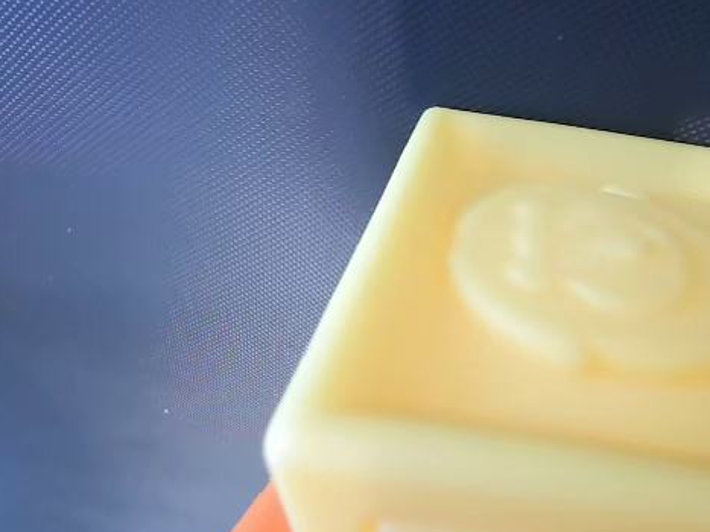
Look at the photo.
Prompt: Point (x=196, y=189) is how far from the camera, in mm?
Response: about 183 millimetres

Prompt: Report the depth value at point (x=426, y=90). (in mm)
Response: about 143 millimetres

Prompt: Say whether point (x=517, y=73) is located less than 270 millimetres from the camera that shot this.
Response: yes

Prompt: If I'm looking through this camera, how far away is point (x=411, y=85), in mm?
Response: about 143 millimetres

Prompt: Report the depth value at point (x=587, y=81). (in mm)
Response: about 129 millimetres

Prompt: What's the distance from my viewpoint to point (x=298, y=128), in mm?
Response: about 159 millimetres

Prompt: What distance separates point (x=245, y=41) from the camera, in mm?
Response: about 148 millimetres

